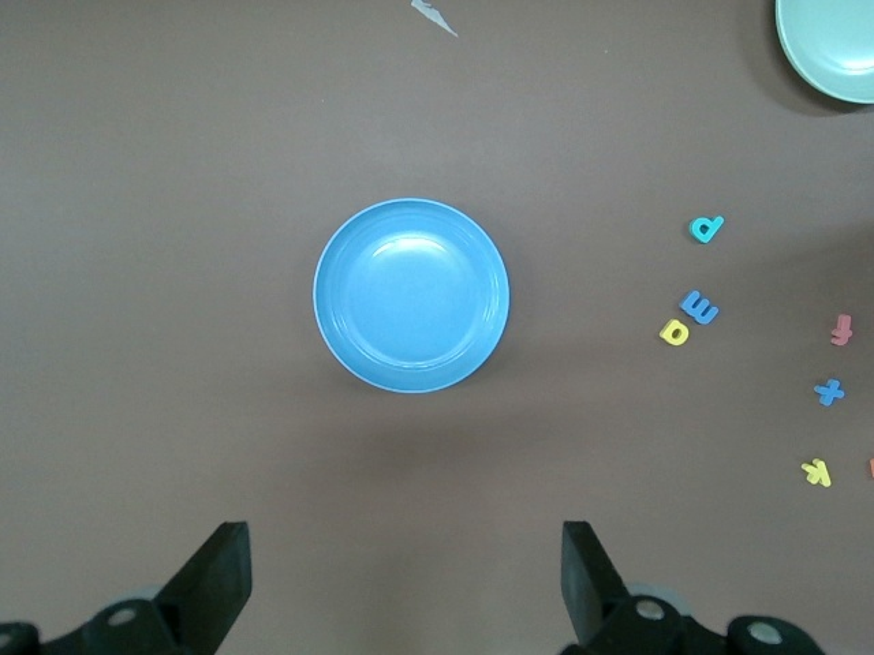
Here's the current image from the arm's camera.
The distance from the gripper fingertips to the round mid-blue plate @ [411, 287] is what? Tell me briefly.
40.2 centimeters away.

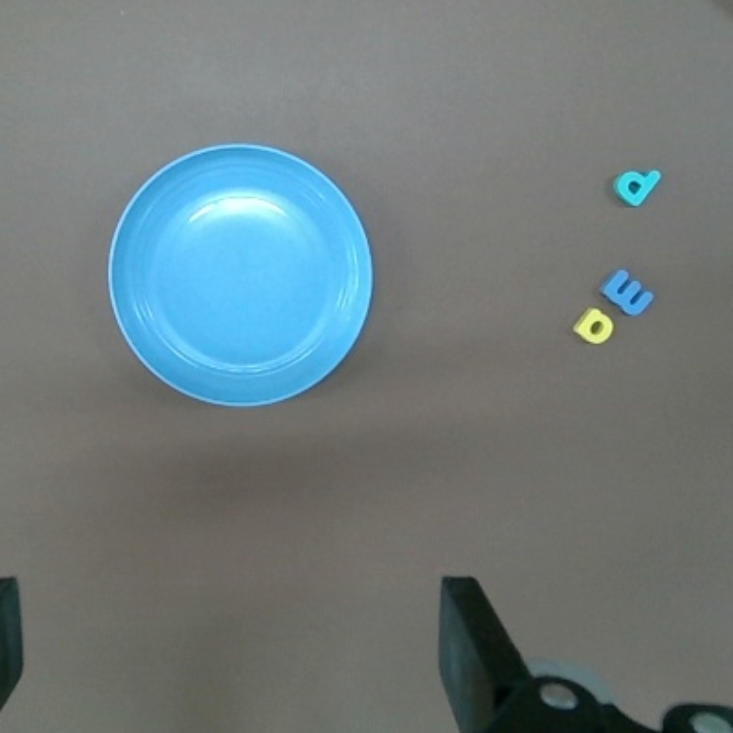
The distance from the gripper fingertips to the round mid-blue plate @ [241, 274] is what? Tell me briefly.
40.1 centimeters away.

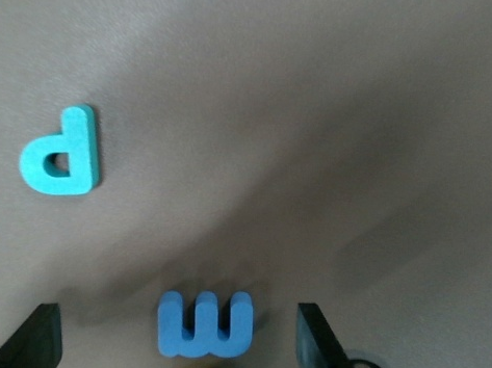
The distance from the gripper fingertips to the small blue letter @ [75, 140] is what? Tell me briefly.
8.1 centimeters away.

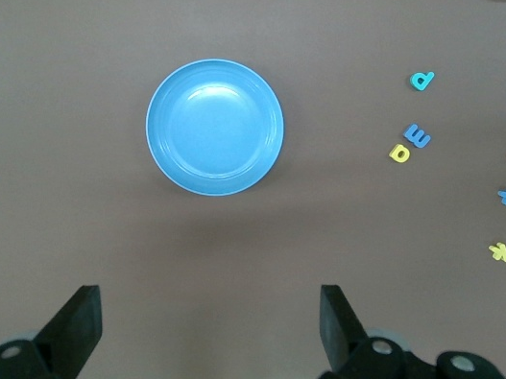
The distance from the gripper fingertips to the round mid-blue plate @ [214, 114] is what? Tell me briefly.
40.3 centimeters away.

